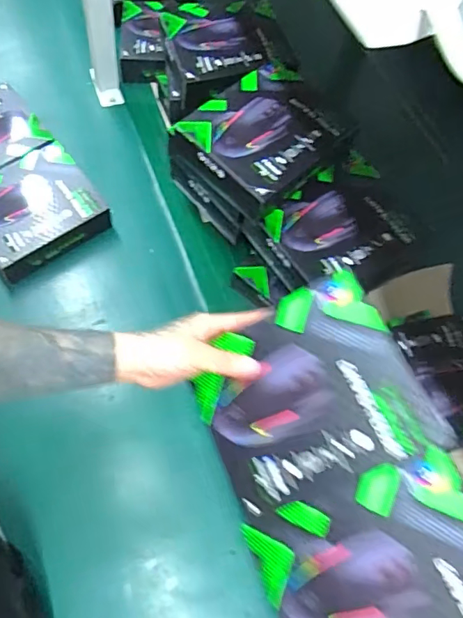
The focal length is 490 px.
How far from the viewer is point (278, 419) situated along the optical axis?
1.456 ft

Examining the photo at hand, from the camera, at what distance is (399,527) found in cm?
39.9

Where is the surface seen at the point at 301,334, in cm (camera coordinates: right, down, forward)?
(6.0, 2.2, 43.9)

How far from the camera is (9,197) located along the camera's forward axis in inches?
26.93

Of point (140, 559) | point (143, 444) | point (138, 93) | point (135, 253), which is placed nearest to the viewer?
point (140, 559)

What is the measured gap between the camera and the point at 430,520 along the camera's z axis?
1.284 ft

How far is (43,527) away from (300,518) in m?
0.369

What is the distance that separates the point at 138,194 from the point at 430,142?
1.812 feet

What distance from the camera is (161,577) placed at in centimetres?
59.5

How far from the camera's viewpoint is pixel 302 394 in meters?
0.438

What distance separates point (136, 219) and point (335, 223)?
31.5cm

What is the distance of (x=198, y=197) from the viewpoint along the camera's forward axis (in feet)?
2.354

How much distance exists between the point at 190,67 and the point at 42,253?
352mm

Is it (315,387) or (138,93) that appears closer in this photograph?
(315,387)

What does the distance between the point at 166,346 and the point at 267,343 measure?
0.094 m

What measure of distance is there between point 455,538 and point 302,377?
157 millimetres

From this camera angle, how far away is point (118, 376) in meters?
0.465

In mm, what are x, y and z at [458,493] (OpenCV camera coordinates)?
(164, 134, 384)

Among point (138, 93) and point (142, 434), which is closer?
point (142, 434)

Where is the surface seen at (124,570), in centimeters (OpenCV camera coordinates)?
(-13.3, 31.8, 60.0)

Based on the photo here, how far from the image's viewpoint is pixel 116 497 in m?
0.644

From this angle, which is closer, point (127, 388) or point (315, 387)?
point (315, 387)

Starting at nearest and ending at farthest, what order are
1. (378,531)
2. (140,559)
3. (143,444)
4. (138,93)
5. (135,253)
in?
(378,531) < (140,559) < (143,444) < (135,253) < (138,93)
